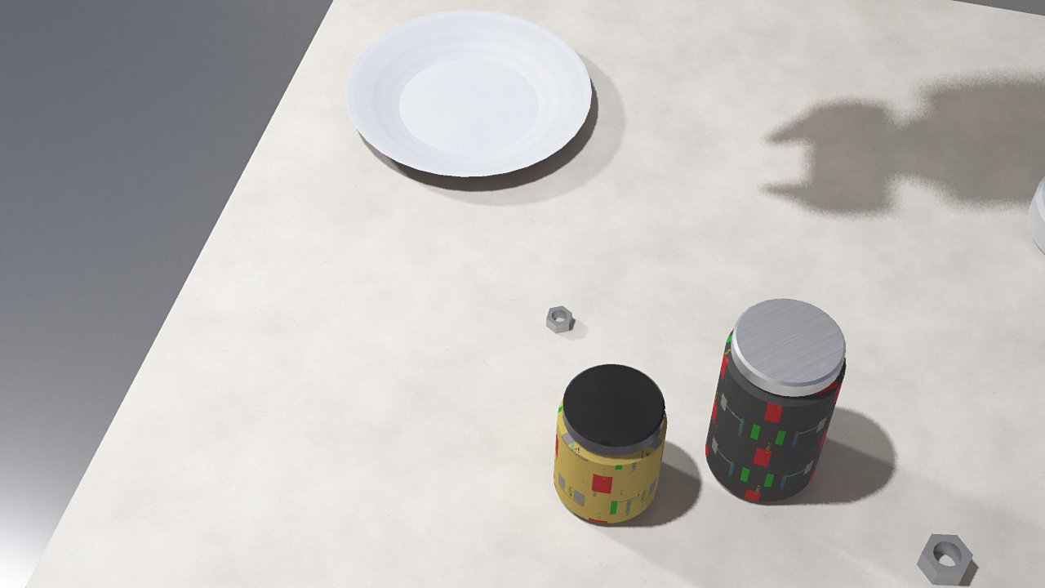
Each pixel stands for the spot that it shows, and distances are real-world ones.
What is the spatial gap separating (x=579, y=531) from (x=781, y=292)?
29.2 centimetres

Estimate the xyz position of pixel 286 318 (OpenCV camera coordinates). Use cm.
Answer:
(-19.4, 2.0, 122.1)

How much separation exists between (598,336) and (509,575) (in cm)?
23.2

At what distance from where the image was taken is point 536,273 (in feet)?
4.130

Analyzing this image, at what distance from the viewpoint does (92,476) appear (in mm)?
1119

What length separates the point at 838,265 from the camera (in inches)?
50.06

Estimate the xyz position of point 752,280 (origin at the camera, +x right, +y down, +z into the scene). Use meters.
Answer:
(0.194, -0.011, 1.258)

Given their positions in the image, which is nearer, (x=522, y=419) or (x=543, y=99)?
(x=522, y=419)

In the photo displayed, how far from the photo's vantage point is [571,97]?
1376 millimetres

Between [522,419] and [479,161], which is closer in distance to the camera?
[522,419]

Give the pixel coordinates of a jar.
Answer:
(775, 398)

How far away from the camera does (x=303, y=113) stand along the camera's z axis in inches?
54.31

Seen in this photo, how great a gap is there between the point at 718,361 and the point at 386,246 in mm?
299

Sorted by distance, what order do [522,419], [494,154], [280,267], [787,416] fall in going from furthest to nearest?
1. [494,154]
2. [280,267]
3. [522,419]
4. [787,416]

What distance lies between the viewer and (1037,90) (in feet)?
4.660

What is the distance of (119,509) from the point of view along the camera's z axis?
110.2 cm

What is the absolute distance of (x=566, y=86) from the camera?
1.388m

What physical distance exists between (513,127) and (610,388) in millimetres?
387
